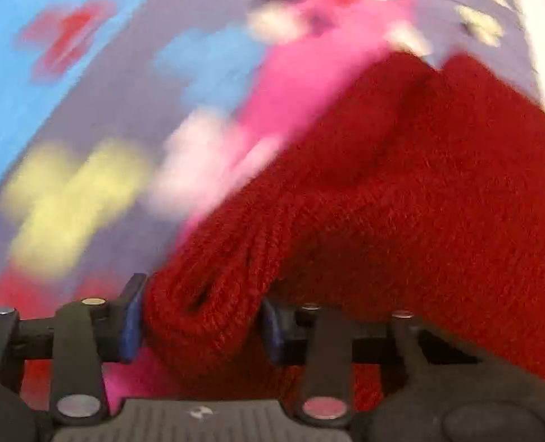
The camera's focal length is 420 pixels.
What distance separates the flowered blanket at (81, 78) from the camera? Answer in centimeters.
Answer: The camera is 21.8 cm from the flowered blanket at (81, 78).
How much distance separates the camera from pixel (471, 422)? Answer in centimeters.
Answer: Looks like 5.8 cm.
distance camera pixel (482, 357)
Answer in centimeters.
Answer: Somewhere near 8.3 cm.
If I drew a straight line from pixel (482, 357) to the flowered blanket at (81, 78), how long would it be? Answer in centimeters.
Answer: About 23.9 cm, straight-line.
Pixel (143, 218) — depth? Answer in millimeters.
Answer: Somewhere near 206 mm.
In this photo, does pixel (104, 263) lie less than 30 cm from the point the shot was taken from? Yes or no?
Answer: Yes.
